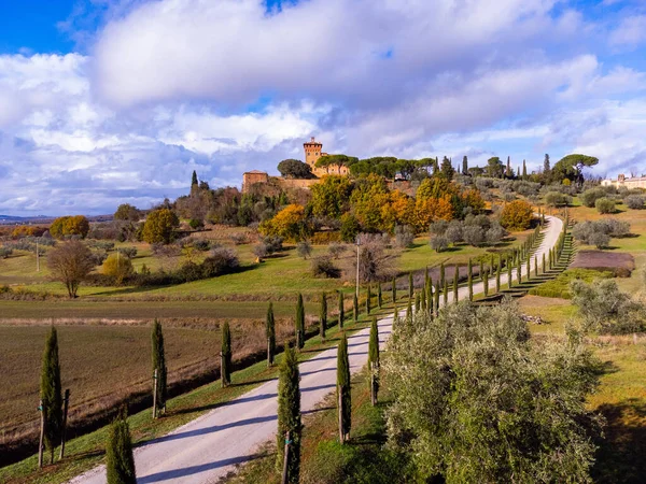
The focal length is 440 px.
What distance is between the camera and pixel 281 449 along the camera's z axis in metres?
12.0

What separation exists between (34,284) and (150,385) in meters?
54.1

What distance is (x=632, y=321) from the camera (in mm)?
27391

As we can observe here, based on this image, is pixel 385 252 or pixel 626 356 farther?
pixel 385 252

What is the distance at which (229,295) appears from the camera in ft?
167

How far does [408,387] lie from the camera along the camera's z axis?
1171 cm

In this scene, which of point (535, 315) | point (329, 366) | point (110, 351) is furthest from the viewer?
point (535, 315)

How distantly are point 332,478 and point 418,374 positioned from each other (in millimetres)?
3769

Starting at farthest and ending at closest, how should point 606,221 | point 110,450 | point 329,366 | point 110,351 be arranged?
1. point 606,221
2. point 110,351
3. point 329,366
4. point 110,450

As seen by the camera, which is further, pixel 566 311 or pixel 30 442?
pixel 566 311

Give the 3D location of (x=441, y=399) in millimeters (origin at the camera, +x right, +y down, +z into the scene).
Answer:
(3116, 4131, 11617)

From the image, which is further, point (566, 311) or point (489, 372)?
point (566, 311)

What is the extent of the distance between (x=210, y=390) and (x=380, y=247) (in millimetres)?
37365

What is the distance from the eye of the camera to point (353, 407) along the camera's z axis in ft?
56.8

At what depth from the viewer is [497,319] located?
21000mm

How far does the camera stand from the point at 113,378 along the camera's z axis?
2197 centimetres

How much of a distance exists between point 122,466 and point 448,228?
68301 mm

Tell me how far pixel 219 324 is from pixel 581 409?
95.5 ft

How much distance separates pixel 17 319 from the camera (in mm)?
39375

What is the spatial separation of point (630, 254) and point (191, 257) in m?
60.0

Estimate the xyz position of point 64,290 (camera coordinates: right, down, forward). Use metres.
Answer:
(-34.75, 6.57, 59.53)

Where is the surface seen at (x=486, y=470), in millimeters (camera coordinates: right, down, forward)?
(3792, 5319, 10312)

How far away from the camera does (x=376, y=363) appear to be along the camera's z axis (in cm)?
1756
